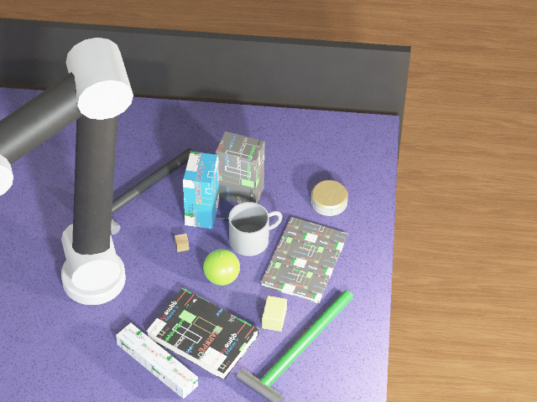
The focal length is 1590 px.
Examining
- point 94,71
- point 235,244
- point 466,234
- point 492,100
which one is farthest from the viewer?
point 492,100

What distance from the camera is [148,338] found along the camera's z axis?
3404 mm

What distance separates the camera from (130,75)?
3860 mm

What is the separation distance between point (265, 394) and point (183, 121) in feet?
2.650

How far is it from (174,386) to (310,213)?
1.858 feet

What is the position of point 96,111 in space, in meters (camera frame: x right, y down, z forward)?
(-0.329, -0.171, 3.038)

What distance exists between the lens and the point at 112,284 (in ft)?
11.469

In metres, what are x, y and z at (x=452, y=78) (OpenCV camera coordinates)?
(0.562, -0.375, 4.856)

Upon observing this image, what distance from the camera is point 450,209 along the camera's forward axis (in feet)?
14.880

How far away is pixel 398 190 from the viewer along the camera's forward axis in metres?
4.578

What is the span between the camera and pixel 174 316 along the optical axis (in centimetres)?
345.4

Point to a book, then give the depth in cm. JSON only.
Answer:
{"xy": [304, 260], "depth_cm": 357.3}

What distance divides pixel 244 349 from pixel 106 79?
0.747 metres

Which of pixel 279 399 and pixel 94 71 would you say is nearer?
pixel 94 71

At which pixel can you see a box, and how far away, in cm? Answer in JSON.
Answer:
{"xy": [241, 167], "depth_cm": 358.3}

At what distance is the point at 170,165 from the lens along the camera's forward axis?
3724 mm

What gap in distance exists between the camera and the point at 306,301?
11.535 feet

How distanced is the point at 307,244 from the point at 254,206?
149 millimetres

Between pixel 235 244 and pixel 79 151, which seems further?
pixel 235 244
